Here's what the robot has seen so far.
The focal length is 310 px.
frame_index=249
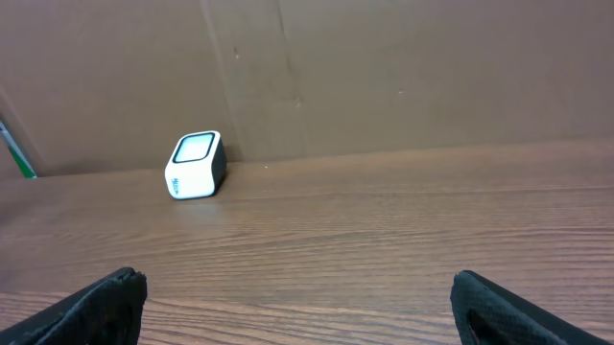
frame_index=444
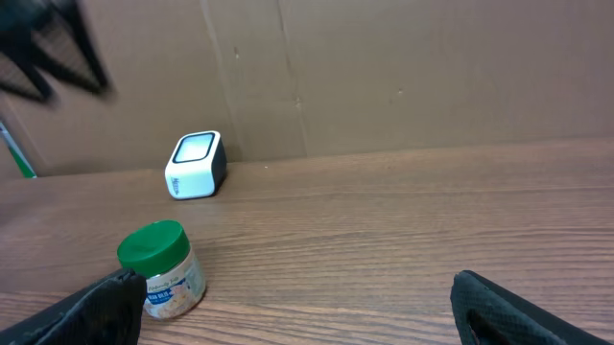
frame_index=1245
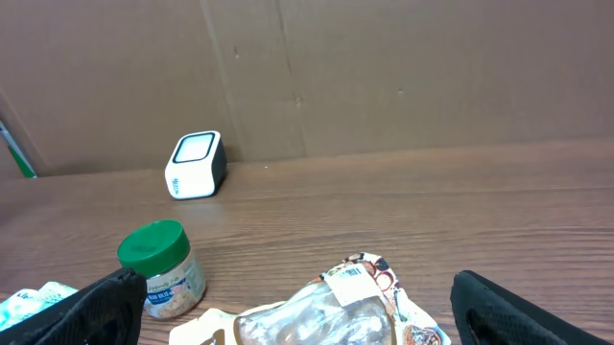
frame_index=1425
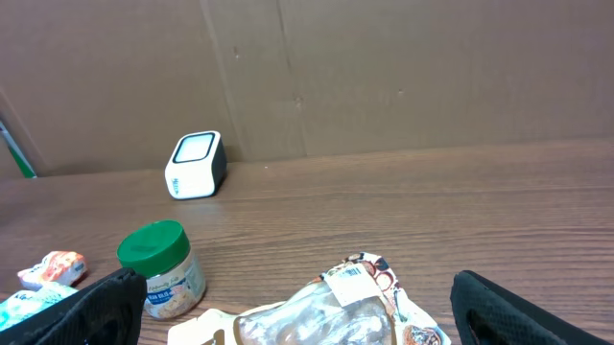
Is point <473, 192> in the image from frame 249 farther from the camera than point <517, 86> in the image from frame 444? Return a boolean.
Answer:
false
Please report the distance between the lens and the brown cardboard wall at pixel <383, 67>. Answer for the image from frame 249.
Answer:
21.6 in
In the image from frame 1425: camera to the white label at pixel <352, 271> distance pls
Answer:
11.8 in
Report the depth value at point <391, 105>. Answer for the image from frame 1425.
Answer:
22.4 in
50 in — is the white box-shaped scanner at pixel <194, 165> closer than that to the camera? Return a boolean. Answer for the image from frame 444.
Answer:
true
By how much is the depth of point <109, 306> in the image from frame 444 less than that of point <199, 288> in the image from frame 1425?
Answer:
10.2 in
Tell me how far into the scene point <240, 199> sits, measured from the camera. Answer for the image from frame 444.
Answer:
21.2 in
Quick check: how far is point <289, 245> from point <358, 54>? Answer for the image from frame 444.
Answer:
13.9 in
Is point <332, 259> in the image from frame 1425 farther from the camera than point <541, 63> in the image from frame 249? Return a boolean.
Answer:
false
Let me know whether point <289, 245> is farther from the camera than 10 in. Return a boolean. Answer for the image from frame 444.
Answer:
true
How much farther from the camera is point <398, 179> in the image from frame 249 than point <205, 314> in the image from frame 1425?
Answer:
8.0 in
